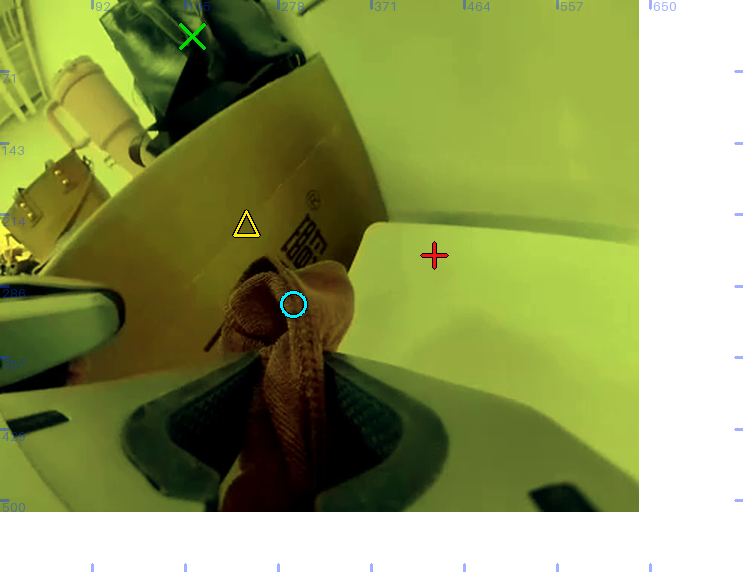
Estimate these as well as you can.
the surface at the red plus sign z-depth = 23 centimetres
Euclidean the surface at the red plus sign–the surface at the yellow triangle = 22 centimetres
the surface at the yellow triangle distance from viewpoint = 28 centimetres
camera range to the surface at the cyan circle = 10 centimetres
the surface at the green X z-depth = 20 centimetres
